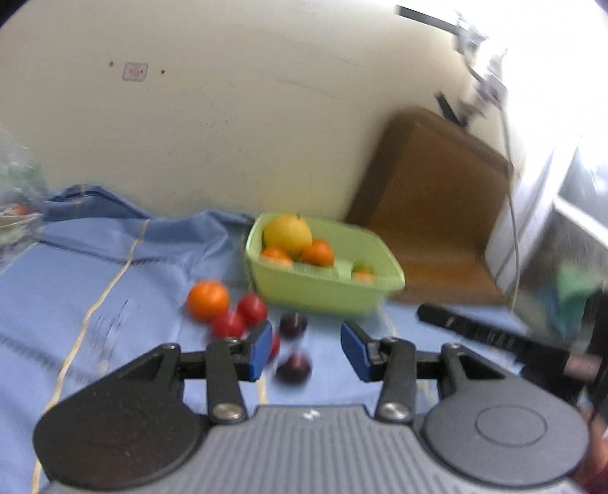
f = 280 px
### Give a pixel on the big yellow citrus, and its distance along the optical axis in mm. (Use "unknown" if it's out of view.)
(x=287, y=234), 351mm

